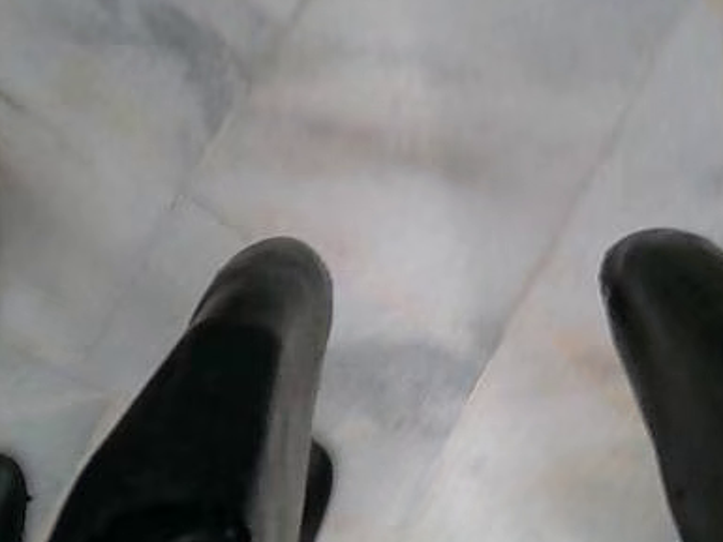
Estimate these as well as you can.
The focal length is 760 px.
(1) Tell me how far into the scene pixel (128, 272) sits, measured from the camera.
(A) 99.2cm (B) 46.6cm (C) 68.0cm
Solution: C
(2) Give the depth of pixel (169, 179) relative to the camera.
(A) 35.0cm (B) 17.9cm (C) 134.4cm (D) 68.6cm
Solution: D
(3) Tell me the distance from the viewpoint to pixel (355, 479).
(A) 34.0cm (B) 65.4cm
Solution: B
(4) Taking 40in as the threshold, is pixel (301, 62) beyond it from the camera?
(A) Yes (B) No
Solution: B
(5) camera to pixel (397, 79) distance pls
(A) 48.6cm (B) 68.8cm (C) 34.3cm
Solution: B
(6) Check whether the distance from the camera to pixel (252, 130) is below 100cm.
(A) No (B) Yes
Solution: B
